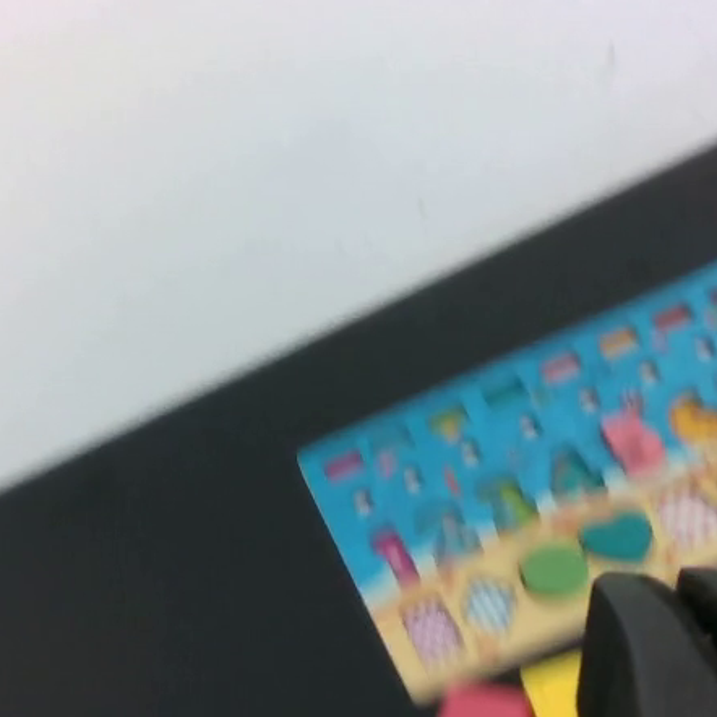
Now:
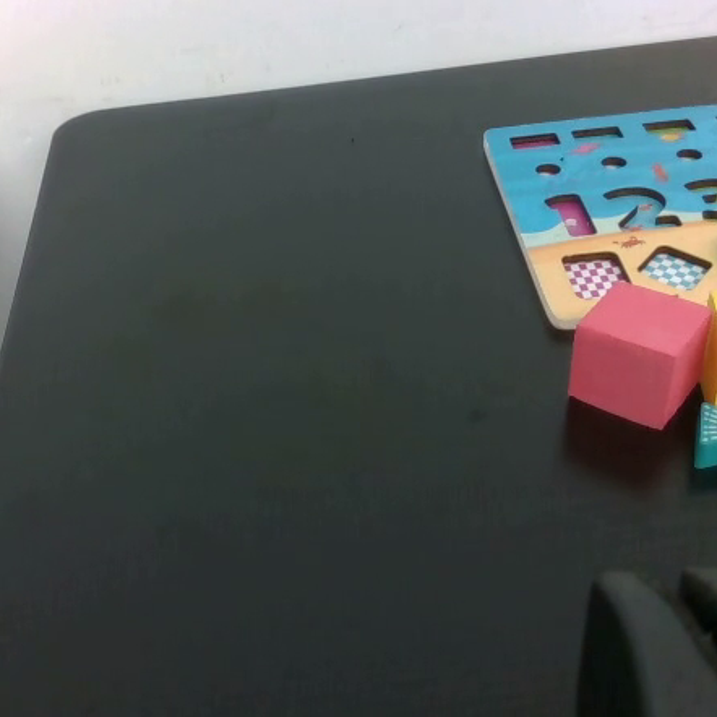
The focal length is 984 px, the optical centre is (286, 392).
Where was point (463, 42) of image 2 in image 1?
[252, 347]
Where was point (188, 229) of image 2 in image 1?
[82, 665]
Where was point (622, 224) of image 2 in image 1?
[436, 557]
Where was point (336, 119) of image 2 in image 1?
[169, 468]
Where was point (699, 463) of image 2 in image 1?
out of view
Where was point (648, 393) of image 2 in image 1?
out of view
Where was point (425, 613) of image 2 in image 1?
out of view
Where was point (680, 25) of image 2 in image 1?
[426, 270]
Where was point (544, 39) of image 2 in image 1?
[318, 320]
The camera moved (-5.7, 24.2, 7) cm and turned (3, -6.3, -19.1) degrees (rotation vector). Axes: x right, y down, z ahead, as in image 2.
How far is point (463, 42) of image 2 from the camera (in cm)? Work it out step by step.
In image 1: (252, 347)
Lens distortion: small
Without the rotation = (252, 347) rotated by (-3, 6.3, 19.1) degrees = (366, 407)
Disparity in y = 407 - 42 = 365 px
Pixels from centre = 407 - 392 = 15 px
Depth = (focal length × move down - pixels from centre × move ahead) / disparity = (984 × 24.2 - 15 × 7) / 365 = (23812.8 - 105) / 365 = 23707.8 / 365 = 65.0 cm
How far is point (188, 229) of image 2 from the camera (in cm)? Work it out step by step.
In image 1: (82, 665)
Lens distortion: small
Without the rotation = (82, 665) rotated by (-3, 6.3, 19.1) degrees = (103, 650)
Disparity in y = 650 - 229 = 421 px
Pixels from centre = 650 - 392 = 258 px
Depth = (focal length × move down - pixels from centre × move ahead) / disparity = (984 × 24.2 - 258 × 7) / 421 = (23812.8 - 1806) / 421 = 22006.8 / 421 = 52.3 cm
